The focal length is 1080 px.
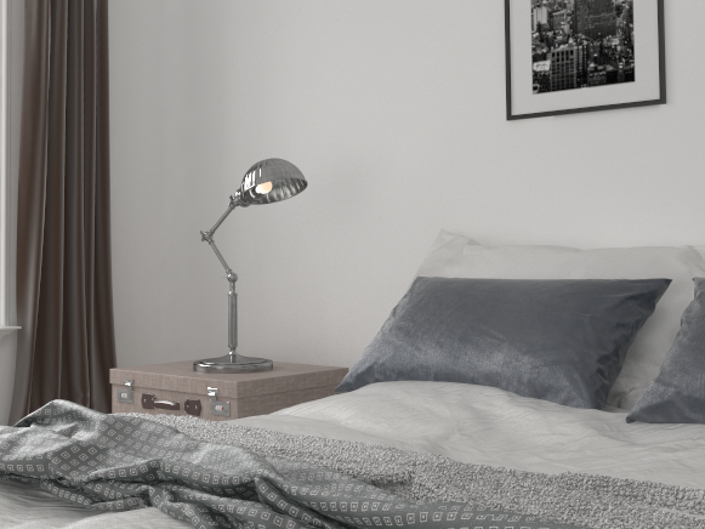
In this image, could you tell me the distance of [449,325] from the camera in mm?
2875

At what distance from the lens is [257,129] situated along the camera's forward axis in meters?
4.26

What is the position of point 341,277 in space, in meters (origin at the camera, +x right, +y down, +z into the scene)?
(-0.04, 0.05, 3.97)

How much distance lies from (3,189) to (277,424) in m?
2.12

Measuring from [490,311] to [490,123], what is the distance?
2.97 ft

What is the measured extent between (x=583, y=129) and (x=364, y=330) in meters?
1.11

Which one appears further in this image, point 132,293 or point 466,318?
point 132,293

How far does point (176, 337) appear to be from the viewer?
461 cm

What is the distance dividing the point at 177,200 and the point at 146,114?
40 cm

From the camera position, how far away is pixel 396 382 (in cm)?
288

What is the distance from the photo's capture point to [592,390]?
2.54m

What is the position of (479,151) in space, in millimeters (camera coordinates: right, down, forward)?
(423, -377, 3557)

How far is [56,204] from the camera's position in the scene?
4144 mm

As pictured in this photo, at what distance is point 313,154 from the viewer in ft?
13.3

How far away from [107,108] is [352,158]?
110 cm

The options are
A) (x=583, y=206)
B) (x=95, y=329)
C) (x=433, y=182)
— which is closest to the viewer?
(x=583, y=206)

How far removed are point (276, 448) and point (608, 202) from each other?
5.33 ft

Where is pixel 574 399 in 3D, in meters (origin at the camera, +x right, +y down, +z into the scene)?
(0.52, 0.32, 2.55)

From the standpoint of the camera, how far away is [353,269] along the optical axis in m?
3.93

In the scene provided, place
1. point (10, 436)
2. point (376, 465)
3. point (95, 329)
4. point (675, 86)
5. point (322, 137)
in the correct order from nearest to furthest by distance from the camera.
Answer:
1. point (376, 465)
2. point (10, 436)
3. point (675, 86)
4. point (322, 137)
5. point (95, 329)

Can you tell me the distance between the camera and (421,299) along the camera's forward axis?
10.0ft

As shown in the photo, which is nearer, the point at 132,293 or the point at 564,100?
the point at 564,100

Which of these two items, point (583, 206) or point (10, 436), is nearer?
point (10, 436)
